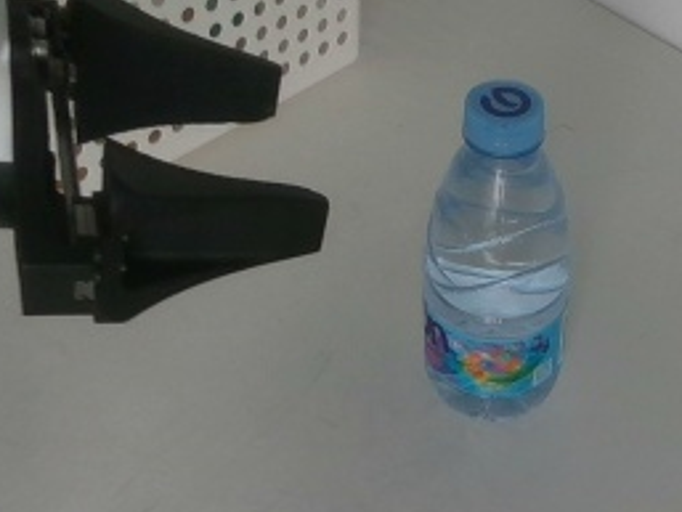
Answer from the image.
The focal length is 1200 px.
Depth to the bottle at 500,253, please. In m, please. 0.467 m, roughly.
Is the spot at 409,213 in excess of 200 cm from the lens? no
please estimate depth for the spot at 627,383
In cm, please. The camera is 56.6 cm from the spot at 627,383.
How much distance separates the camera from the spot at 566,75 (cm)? About 76.0 cm from the camera.
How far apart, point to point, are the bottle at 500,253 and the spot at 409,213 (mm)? The distance is about 201 mm.
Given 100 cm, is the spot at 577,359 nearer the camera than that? yes
